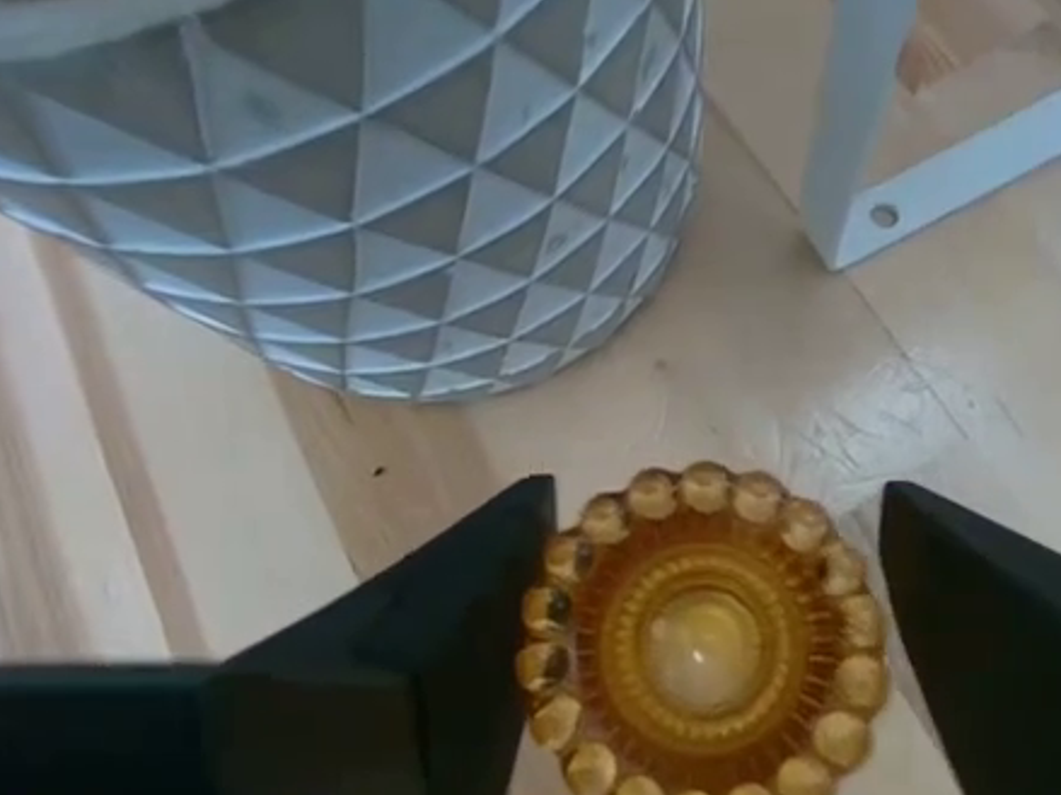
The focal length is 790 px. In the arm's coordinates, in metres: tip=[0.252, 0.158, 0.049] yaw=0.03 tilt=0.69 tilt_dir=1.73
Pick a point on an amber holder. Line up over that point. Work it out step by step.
Amber holder: pixel (702, 634)
Where the gripper would land: (721, 508)
Error right in the image ≈ -0.002 m
Error up in the image ≈ -0.017 m
Image right, in the arm's axes = (cos(yaw), sin(yaw)) = (cos(0.03), sin(0.03)) = (1.000, 0.030)
Image up, in the arm's axes = (-sin(yaw), cos(yaw)) = (-0.030, 1.000)
Move = error right × image right + error up × image up = -0.002 × (1.000, 0.030) + (-0.017) × (-0.030, 1.000) = (-0.001, -0.017) m
New position = tip + move = (0.252, 0.158) + (-0.001, -0.017) = (0.251, 0.141) m
Length of the move = √((-0.001)² + (-0.017)²) = 0.017 m
Lined up already (within 0.02 m)? 0.017 < 0.02, so yes
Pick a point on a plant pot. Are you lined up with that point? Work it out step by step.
Plant pot: pixel (334, 153)
Where the gripper would land: (721, 508)
Error right in the image ≈ -0.042 m
Error up in the image ≈ 0.034 m
Image right, in the arm's axes = (cos(yaw), sin(yaw)) = (cos(0.03), sin(0.03)) = (1.000, 0.030)
Image up, in the arm's axes = (-sin(yaw), cos(yaw)) = (-0.030, 1.000)
Move = error right × image right + error up × image up = -0.042 × (1.000, 0.030) + 0.034 × (-0.030, 1.000) = (-0.043, 0.033) m
New position = tip + move = (0.252, 0.158) + (-0.043, 0.033) = (0.209, 0.191) m
Length of the move = √((-0.043)² + 0.033²) = 0.054 m
Lined up (within 0.02 m)? 0.054 ≥ 0.02, so no
